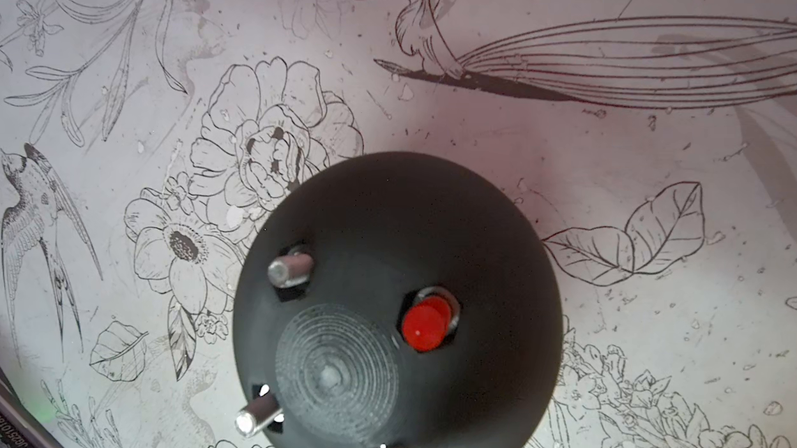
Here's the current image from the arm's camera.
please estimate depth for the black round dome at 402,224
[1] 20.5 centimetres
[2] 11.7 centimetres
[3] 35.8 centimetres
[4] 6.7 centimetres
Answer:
[2] 11.7 centimetres
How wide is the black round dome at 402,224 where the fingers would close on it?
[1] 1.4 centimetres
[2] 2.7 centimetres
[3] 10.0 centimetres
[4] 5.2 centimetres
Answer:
[3] 10.0 centimetres
